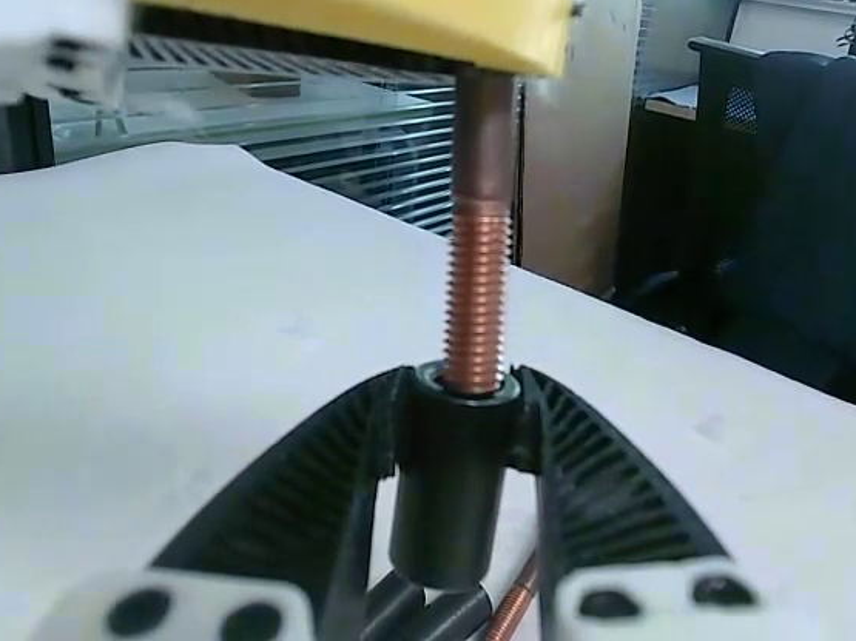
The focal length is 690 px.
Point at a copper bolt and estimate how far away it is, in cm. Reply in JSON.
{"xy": [485, 94], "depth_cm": 11.2}
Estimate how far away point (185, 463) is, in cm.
32.4
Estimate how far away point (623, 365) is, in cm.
45.2
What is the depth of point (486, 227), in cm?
11.9
